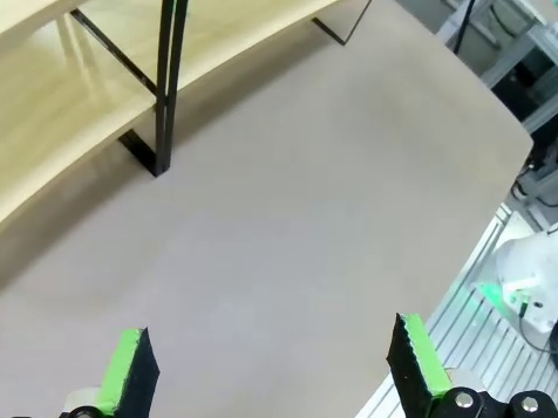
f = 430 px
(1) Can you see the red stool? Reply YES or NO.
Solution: NO
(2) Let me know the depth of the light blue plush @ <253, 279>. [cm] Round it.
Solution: I can't answer that: there isn't a light blue plush in the photo.
